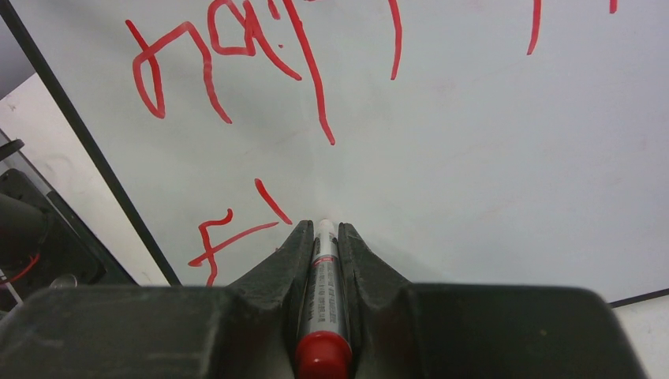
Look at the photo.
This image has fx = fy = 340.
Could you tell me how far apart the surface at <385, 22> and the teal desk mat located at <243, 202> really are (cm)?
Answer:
no teal desk mat in this image
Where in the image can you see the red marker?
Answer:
<322, 276>
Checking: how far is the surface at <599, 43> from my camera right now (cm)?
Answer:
15.6 centimetres
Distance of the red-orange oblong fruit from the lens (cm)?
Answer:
not in this picture
